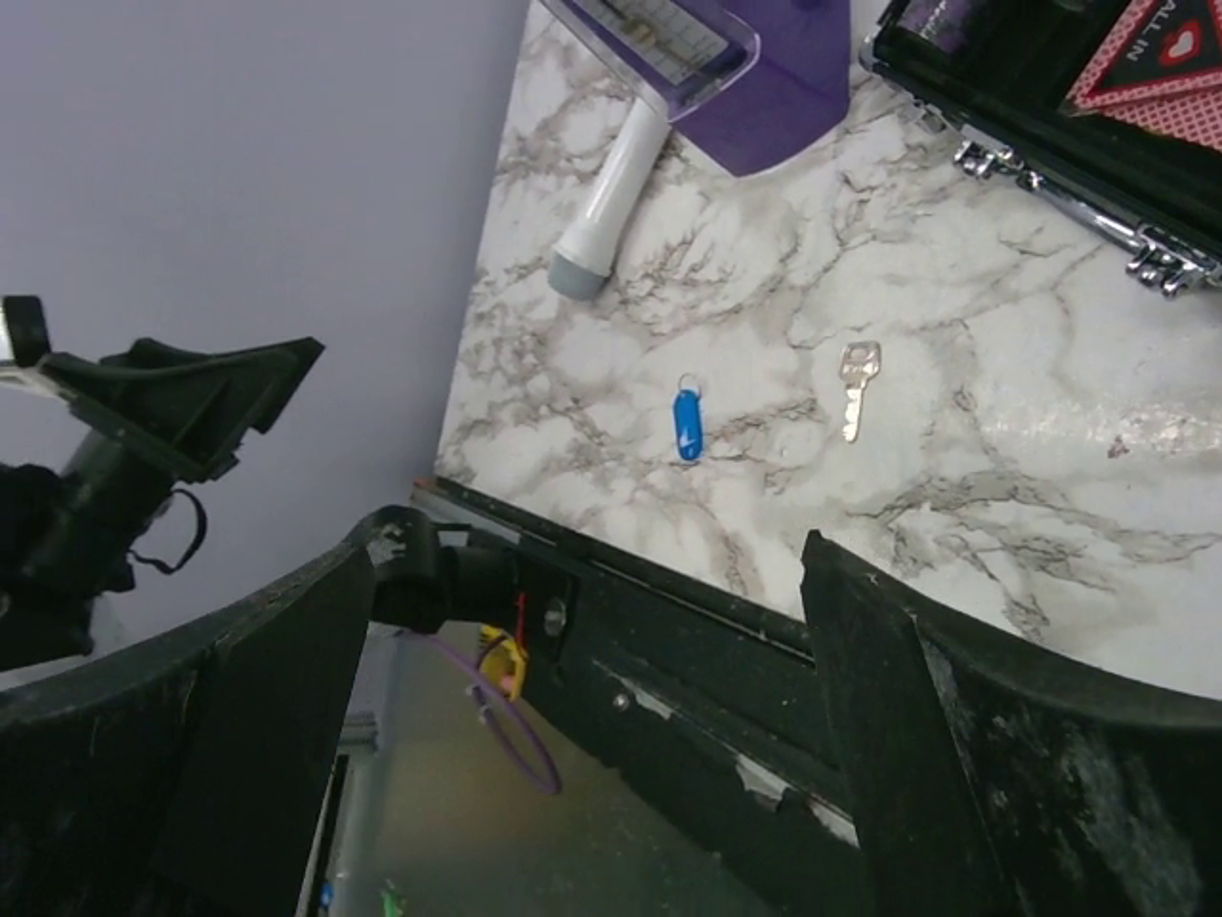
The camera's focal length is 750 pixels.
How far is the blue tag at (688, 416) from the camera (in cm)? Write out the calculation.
Physical size ≈ 4.7 cm
Opposite edges: (688, 390), (688, 461)
Size in pixels = 461 − 390 = 71 px
Distance = focal length × physical size ÷ size in pixels = 750 × 4.7 ÷ 71 = 49.6 cm
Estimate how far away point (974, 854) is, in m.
0.08
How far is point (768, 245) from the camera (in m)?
0.46
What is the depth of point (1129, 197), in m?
0.26
